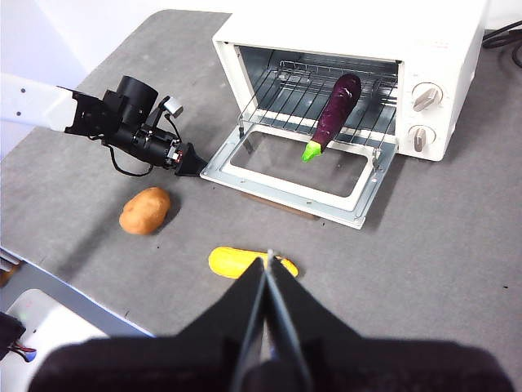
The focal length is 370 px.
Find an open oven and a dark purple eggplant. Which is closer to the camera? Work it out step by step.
Open oven: at (440, 42), depth ≈ 44.3 cm
Dark purple eggplant: at (336, 110), depth ≈ 54.6 cm
Compare the depths: 44.3 < 54.6
Closer: open oven
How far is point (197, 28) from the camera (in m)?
0.999
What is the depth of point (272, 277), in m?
0.110
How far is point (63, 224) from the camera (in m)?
0.697
